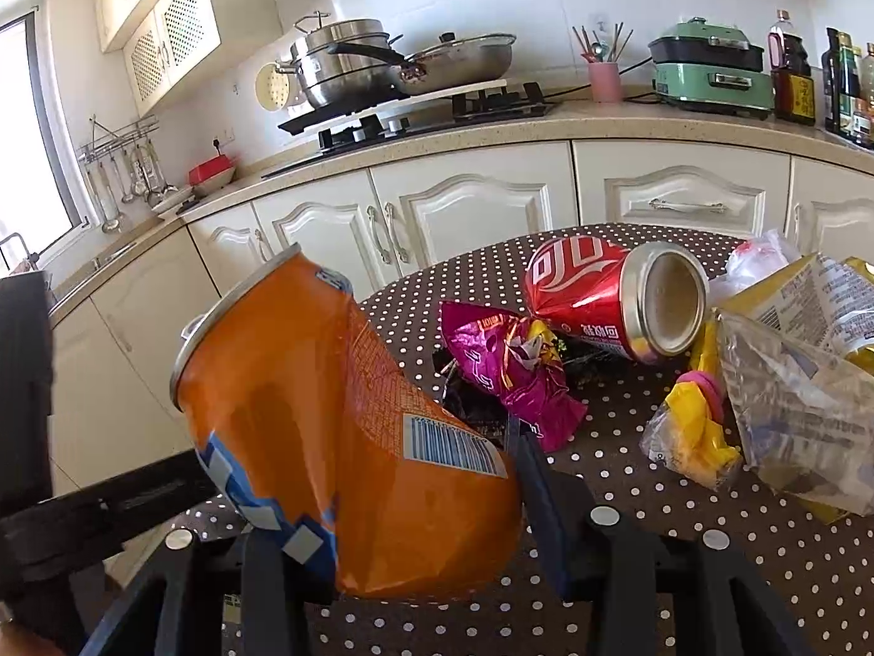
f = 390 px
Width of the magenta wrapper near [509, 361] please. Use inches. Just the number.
1.7

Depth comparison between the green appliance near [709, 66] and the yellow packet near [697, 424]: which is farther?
green appliance

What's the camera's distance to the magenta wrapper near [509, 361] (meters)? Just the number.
0.180

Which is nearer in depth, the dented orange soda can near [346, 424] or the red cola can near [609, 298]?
dented orange soda can

